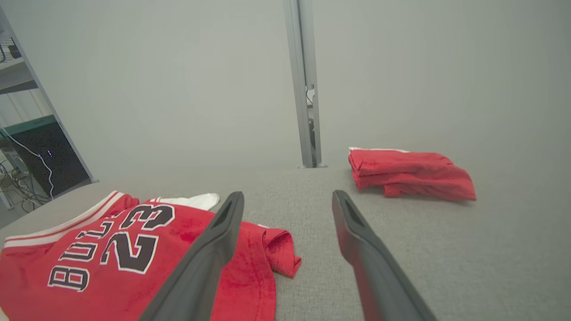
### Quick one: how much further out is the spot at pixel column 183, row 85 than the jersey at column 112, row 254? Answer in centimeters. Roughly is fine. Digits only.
48

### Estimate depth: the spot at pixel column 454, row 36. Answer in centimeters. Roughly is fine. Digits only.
54

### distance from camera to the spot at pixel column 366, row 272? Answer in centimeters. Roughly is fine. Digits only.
7

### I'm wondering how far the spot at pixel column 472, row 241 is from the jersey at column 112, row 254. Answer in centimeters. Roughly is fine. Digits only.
40

